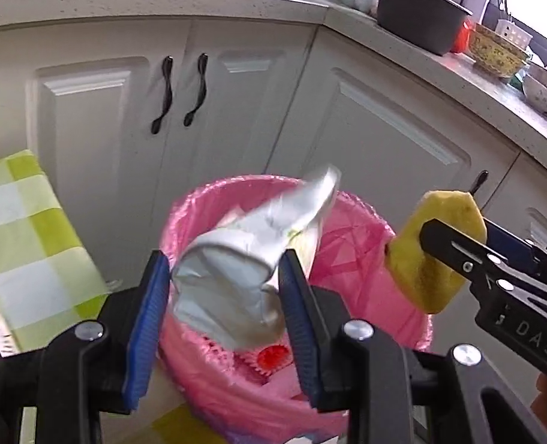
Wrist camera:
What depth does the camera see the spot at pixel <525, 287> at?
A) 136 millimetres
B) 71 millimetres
A) 136 millimetres
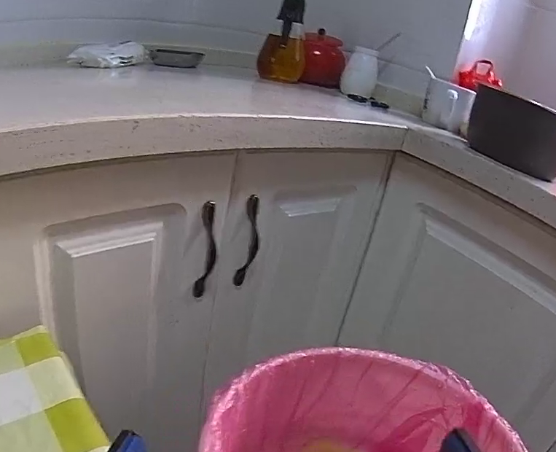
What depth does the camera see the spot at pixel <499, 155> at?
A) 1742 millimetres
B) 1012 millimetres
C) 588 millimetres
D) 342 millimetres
C) 588 millimetres
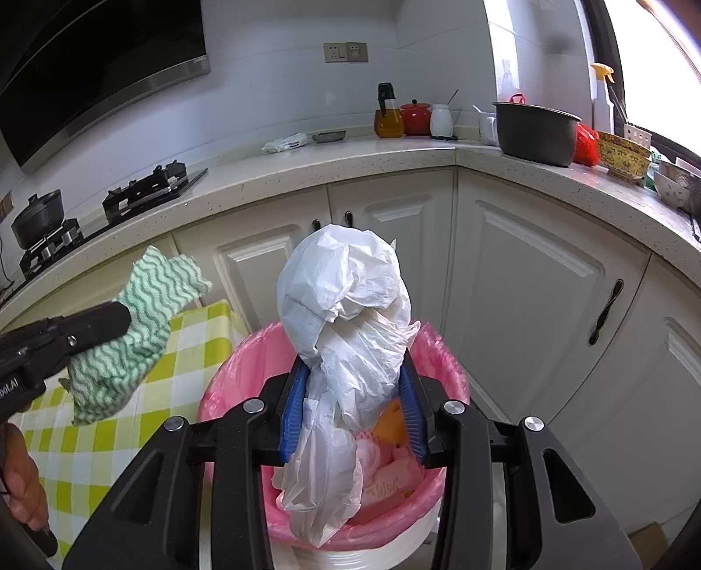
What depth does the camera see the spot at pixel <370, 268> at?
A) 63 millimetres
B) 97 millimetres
B) 97 millimetres
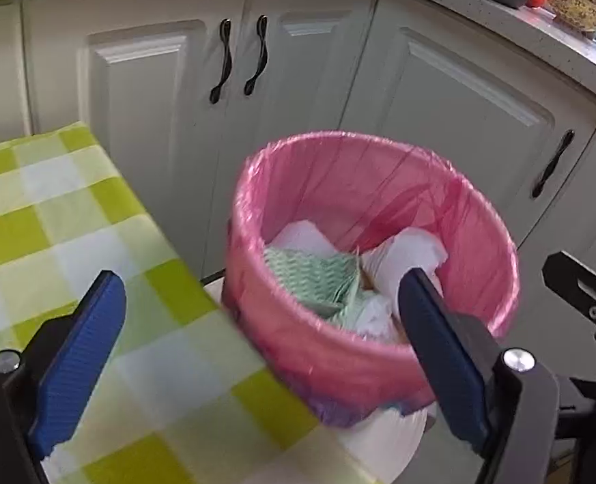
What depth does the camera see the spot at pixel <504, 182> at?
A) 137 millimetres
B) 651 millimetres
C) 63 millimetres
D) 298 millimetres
B) 651 millimetres
